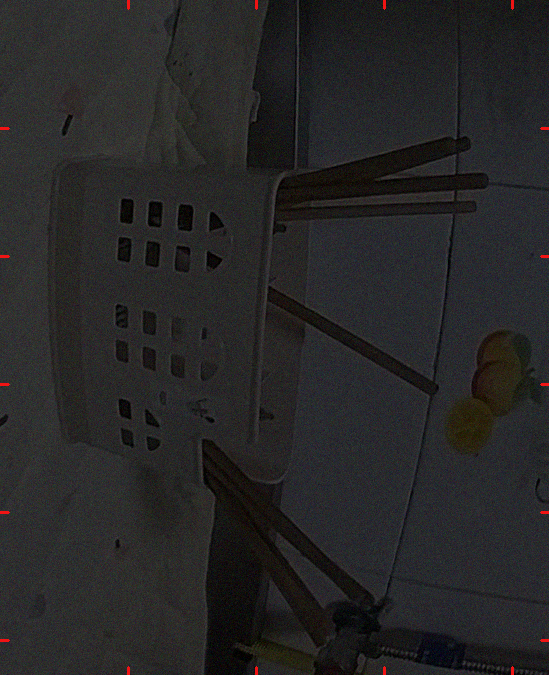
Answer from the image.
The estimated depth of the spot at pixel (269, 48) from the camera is 15.8 in.
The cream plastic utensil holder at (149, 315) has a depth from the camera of 14.1 in.
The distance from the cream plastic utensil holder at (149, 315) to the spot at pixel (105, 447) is 4.3 in.
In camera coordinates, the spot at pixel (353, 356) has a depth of 19.1 in.
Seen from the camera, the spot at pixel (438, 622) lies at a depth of 20.8 in.
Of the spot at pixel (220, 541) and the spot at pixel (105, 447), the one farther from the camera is the spot at pixel (220, 541).
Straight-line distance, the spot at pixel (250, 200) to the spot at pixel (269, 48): 5.8 in.
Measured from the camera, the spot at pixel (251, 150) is 16.7 in away.
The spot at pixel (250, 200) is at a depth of 12.6 in.
